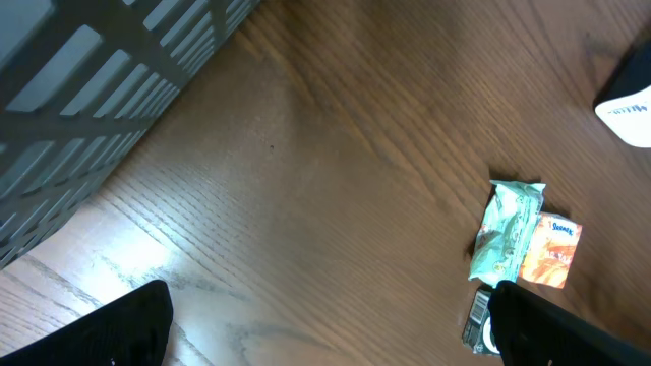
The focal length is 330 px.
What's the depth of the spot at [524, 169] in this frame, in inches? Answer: 14.3 in
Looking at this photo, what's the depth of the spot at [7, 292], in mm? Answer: 263 mm
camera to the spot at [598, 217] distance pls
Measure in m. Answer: 0.396 m
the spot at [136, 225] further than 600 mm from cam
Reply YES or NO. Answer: NO
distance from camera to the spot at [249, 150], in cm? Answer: 29.3 cm
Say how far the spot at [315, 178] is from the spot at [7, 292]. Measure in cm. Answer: 26.6 cm
